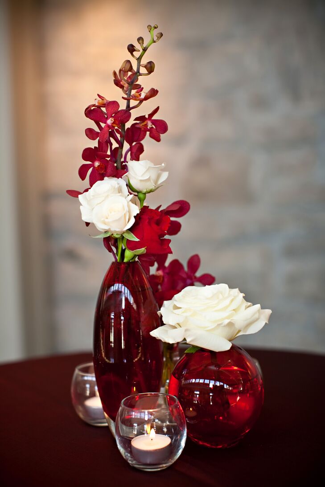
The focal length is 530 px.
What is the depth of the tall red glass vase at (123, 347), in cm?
80.3
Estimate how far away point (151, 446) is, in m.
0.694
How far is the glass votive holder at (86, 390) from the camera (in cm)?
89.4
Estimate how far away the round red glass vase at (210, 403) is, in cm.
74.4
